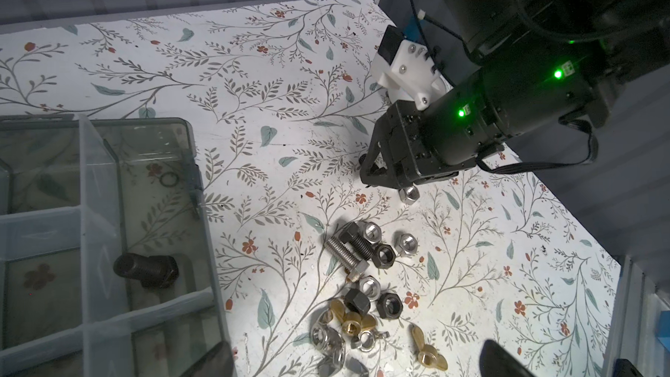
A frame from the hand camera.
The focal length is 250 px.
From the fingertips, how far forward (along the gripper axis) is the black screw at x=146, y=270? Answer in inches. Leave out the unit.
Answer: 3.3
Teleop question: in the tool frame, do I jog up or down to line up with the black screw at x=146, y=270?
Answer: down
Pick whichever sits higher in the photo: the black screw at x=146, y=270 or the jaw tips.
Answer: the black screw at x=146, y=270
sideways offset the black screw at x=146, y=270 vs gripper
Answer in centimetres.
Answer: 14.9 left
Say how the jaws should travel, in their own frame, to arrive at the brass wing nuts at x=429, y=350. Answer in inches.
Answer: 3.0 right, then 5.4 down, then 4.0 forward
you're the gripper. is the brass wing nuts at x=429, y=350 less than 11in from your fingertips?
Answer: yep
